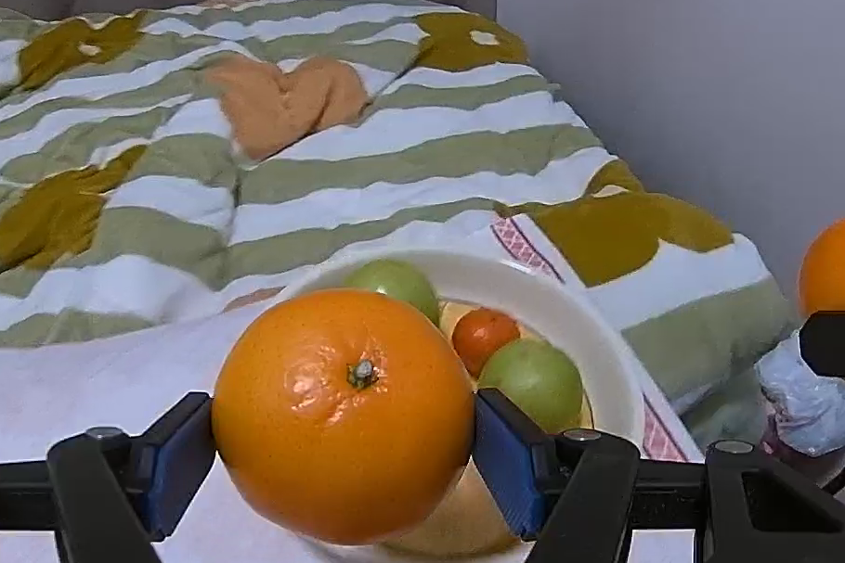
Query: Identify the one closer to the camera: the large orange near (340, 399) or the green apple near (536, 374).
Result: the large orange
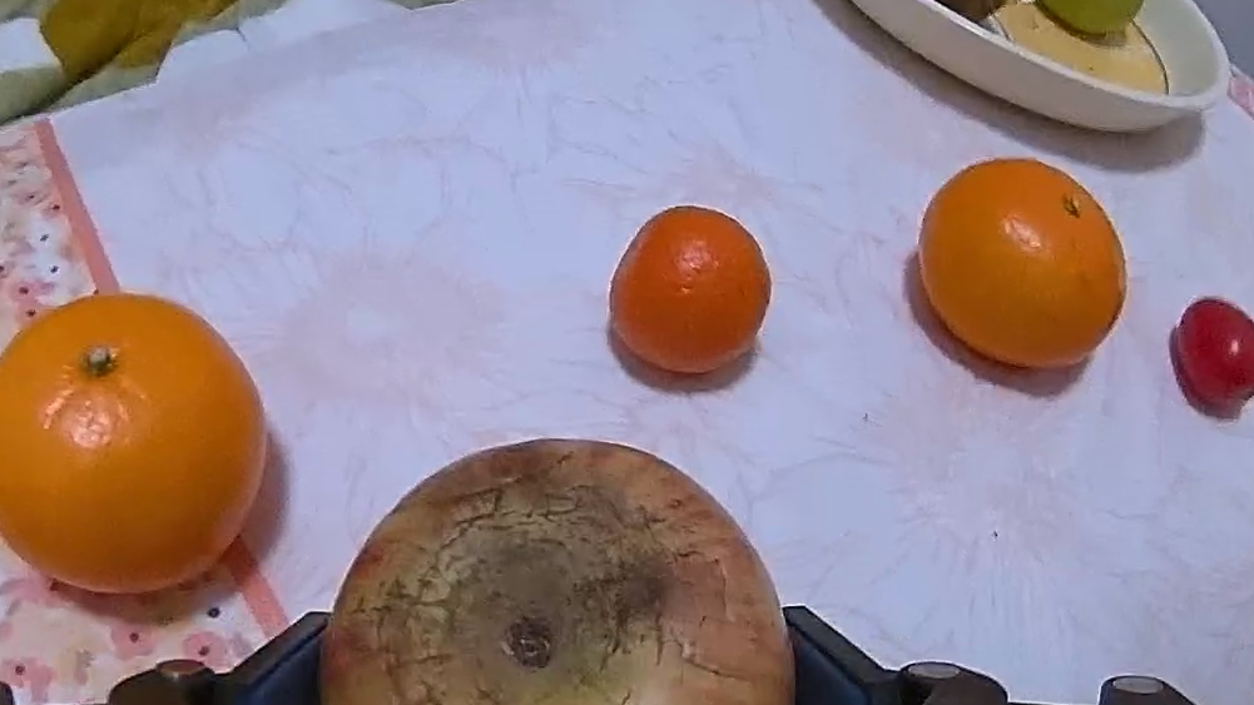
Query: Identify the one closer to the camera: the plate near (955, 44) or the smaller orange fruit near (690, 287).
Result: the smaller orange fruit
